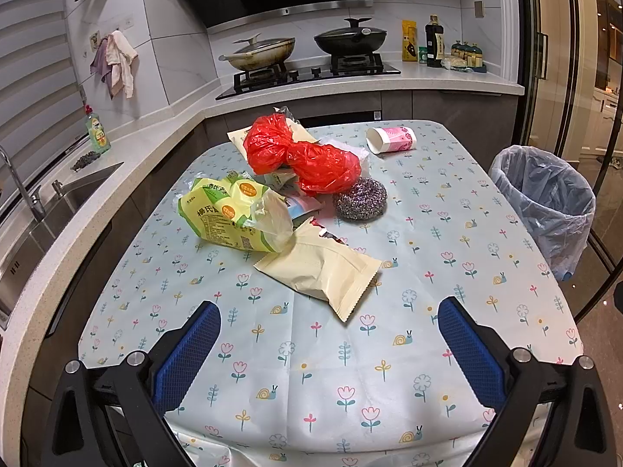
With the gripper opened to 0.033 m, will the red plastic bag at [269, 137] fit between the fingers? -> Nope.
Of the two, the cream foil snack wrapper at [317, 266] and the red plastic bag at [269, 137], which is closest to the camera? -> The cream foil snack wrapper.
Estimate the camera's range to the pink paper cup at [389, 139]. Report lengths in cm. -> 47.8 cm.
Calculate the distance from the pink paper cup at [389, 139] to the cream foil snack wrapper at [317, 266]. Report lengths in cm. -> 31.1 cm.
